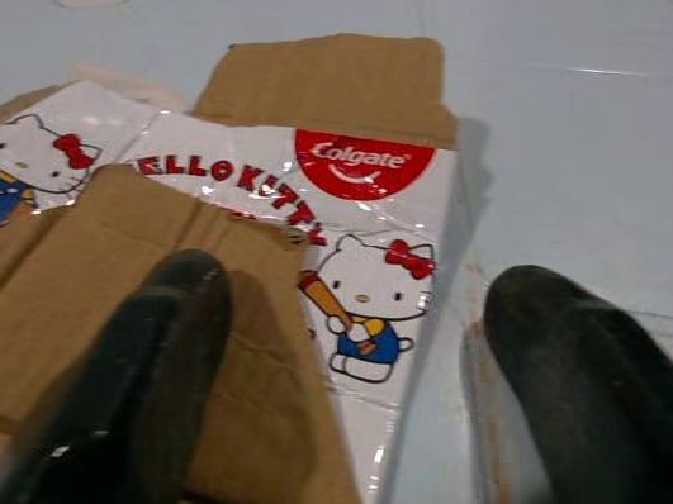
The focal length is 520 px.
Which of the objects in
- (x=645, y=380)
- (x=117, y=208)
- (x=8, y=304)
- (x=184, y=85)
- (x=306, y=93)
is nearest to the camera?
(x=645, y=380)

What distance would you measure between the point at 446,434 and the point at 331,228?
51mm

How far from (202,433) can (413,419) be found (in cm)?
3.8

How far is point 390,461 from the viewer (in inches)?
3.50

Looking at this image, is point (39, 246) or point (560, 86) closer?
point (39, 246)

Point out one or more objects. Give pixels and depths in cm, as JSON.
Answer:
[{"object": "flattened white-and-brown cardboard toothpaste carton", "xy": [290, 227], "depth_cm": 12.1}]

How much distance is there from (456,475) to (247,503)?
35 mm

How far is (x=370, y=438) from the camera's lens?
9.0cm

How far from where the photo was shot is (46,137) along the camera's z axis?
13.2 cm

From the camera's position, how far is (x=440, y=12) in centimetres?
21.3

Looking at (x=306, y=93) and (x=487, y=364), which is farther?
(x=306, y=93)

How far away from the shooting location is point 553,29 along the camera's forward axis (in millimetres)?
199

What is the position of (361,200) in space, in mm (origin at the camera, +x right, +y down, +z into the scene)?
(6, -12, 123)

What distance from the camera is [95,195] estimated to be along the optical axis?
0.402 feet

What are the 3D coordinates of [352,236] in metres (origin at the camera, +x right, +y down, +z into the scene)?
(0.004, -0.004, 0.119)

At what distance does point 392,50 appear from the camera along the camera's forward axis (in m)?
0.16

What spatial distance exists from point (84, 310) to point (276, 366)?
40 mm

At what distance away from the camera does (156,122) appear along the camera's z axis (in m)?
0.14
